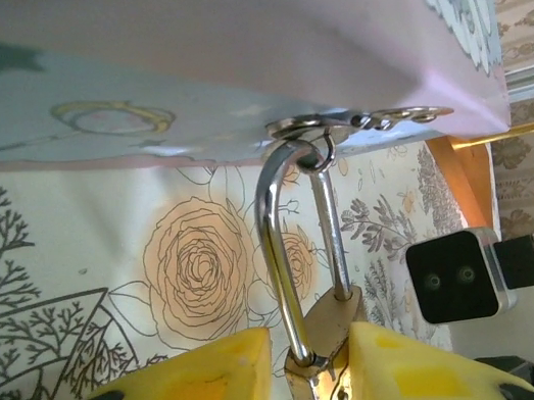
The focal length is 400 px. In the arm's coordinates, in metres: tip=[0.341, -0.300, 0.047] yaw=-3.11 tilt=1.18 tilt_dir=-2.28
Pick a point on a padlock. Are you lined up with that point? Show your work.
Padlock: pixel (316, 366)
Spot straight below the gripper: (310, 344)
Offset right in the picture ≈ 0.001 m
Offset up in the picture ≈ -0.005 m
Picture right, in the arm's axes = (cos(yaw), sin(yaw)) = (cos(-3.11), sin(-3.11)) = (-1.000, -0.032)
Picture up, in the arm's axes = (-sin(yaw), cos(yaw)) = (0.032, -1.000)
Move = offset right · picture right + offset up · picture up = 0.001 · (-1.000, -0.032) + (-0.005) · (0.032, -1.000) = (-0.001, 0.005) m
New position = tip + move = (0.341, -0.300) + (-0.001, 0.005) = (0.340, -0.295) m
Distance to move = √((-0.001)² + 0.005²) = 0.005 m
Lined up (within 0.02 m)? 0.005 < 0.02, so yes
